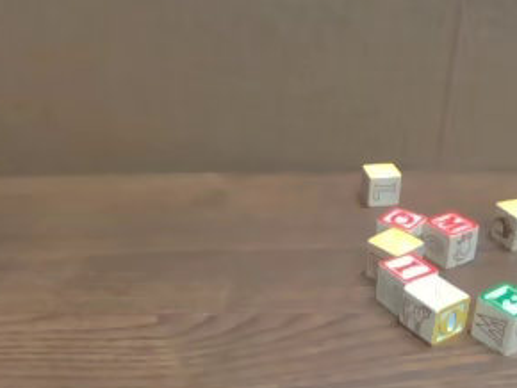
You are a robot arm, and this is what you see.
Once the picture is rotated 180 degrees, which would have the smaller top-origin y pixel value, the pale block at (435, 303) or the red-and-white block at (448, 230)? Answer: The pale block
Would a small pan to the right move the pale block at (435, 303) closer to the edge of the picture? Answer: No
